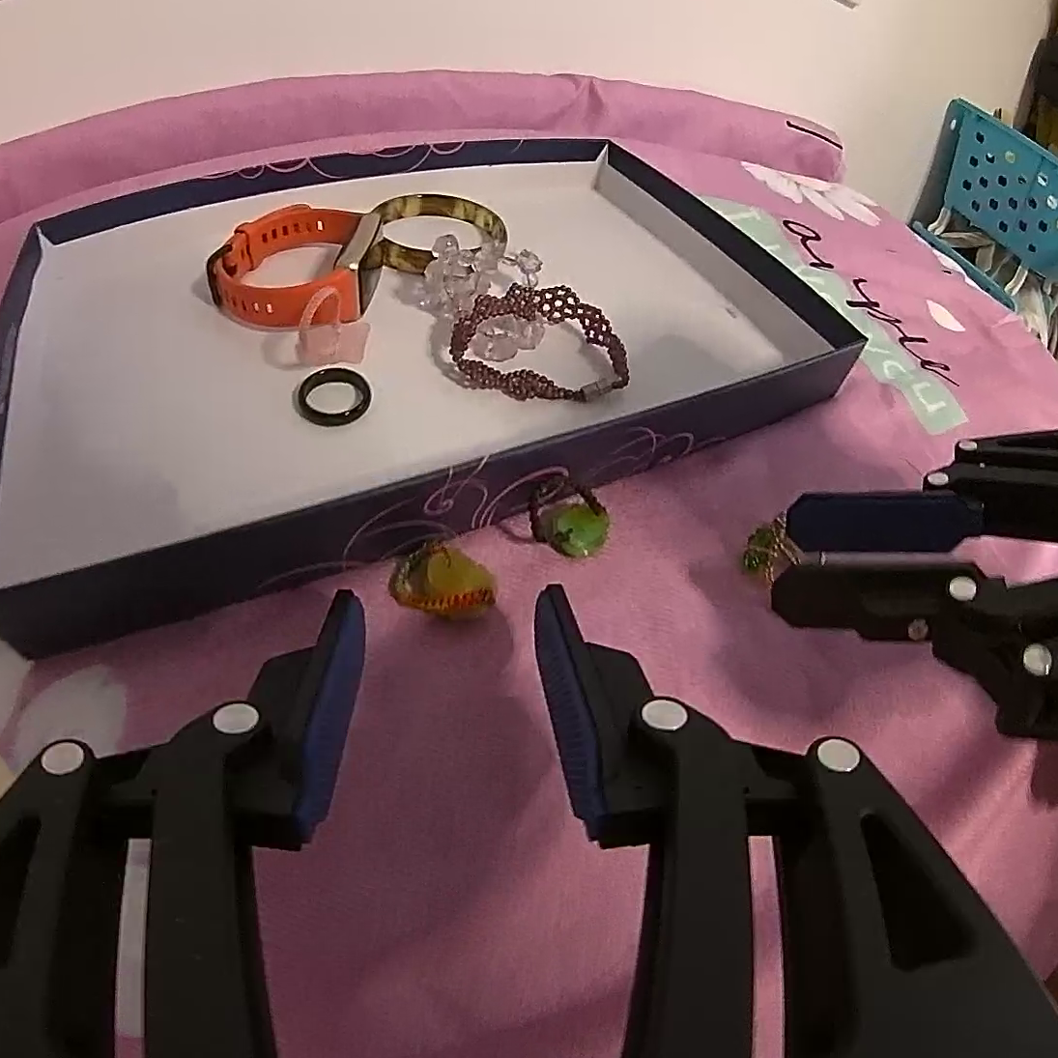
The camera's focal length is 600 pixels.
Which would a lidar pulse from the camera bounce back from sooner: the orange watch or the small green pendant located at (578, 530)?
the small green pendant
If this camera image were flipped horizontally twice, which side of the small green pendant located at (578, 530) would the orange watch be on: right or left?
left
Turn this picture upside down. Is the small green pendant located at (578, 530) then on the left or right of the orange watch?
left
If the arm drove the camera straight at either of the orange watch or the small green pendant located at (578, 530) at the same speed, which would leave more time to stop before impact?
the orange watch
